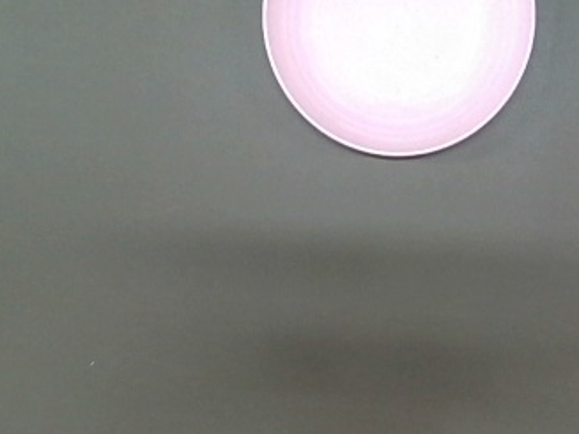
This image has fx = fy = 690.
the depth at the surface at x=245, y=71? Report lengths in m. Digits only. 0.542
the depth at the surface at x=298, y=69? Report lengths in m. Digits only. 0.522
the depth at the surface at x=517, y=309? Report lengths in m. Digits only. 0.529
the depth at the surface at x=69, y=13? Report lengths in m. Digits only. 0.558
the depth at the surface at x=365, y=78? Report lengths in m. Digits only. 0.521
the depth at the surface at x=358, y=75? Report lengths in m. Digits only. 0.521
